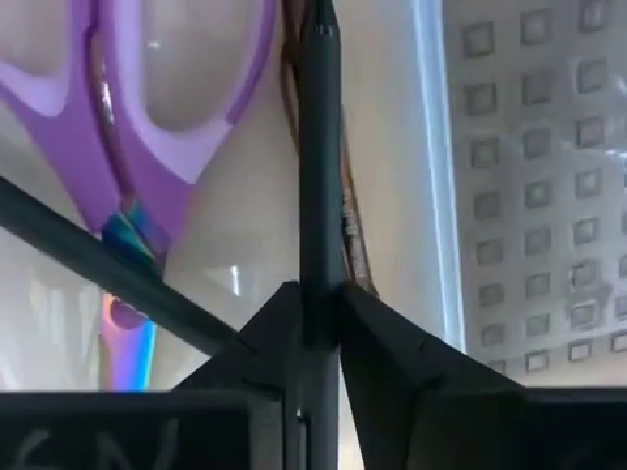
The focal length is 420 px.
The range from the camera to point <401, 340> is 7.5 centimetres.
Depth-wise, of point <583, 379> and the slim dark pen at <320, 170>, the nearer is the slim dark pen at <320, 170>.
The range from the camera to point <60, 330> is 11.9 centimetres.
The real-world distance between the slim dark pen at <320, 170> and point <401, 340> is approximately 4.6 centimetres.
